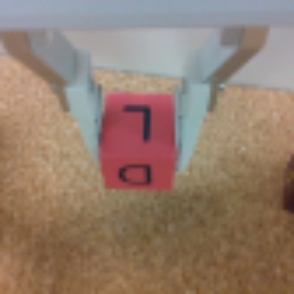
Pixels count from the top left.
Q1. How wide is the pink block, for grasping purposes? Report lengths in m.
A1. 0.034 m

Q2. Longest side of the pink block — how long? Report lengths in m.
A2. 0.048 m

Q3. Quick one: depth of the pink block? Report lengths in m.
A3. 0.173 m

